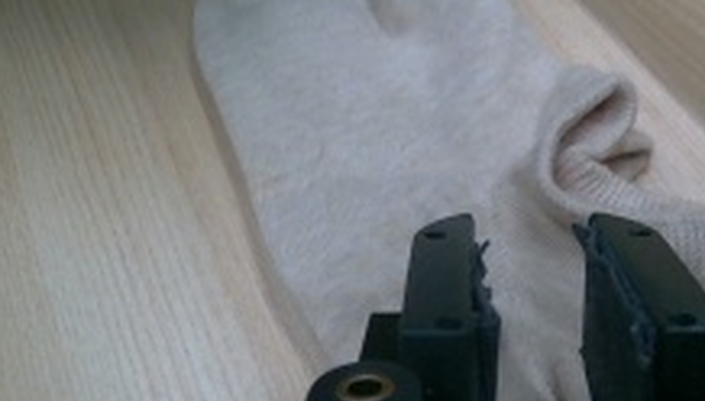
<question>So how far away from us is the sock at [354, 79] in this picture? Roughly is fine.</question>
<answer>It's 17 cm away.</answer>
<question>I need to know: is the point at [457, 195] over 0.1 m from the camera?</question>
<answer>Yes.</answer>
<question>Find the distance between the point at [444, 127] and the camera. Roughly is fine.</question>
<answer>I'd estimate 16 cm.</answer>
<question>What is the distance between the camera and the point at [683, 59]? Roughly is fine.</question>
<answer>It's roughly 17 cm from the lens.</answer>
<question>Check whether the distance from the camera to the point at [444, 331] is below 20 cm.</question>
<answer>Yes.</answer>
